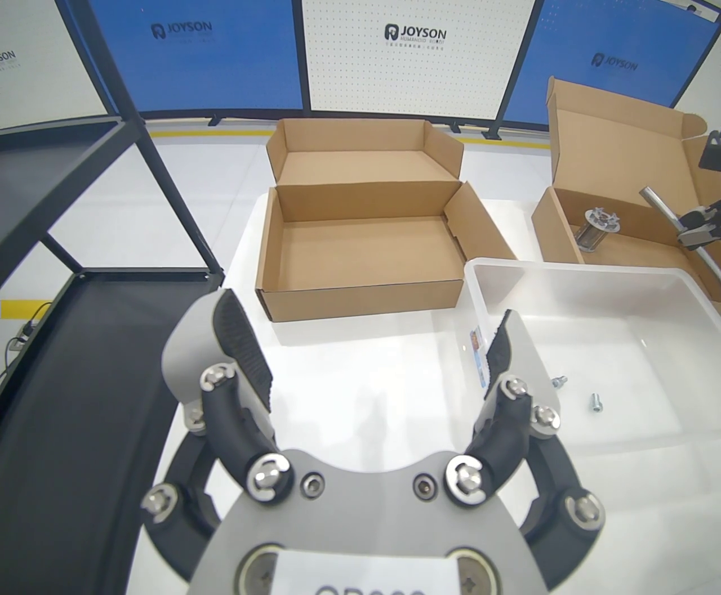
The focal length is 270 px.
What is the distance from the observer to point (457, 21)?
1432mm

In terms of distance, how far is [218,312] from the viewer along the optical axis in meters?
0.092

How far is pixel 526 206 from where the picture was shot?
1.738ft

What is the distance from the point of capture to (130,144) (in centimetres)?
36.9

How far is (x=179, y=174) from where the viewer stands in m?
1.620

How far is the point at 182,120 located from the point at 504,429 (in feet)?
9.182

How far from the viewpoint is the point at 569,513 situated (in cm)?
6.2

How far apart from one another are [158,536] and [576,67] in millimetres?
2687

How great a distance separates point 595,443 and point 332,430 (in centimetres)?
28.4

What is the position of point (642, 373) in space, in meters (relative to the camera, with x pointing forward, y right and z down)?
(0.323, 0.374, 0.098)

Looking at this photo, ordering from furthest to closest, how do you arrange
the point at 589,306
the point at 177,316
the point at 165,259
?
the point at 165,259, the point at 177,316, the point at 589,306

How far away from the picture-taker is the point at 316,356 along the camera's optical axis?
1.057 feet

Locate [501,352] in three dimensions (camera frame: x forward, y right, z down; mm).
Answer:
(100, 54, 20)

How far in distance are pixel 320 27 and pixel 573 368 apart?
203.8 cm

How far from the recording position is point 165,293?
0.600 m

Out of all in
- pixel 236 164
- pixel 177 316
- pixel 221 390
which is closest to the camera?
pixel 221 390

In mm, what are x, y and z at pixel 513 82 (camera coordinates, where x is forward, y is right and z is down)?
(1673, 1039, -1426)

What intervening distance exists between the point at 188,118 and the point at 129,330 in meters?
2.221

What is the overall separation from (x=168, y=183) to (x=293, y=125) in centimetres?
26.6

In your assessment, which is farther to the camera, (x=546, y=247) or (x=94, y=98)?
(x=94, y=98)

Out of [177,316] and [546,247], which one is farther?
[177,316]

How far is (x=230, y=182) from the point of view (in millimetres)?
1585

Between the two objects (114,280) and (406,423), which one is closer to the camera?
(406,423)
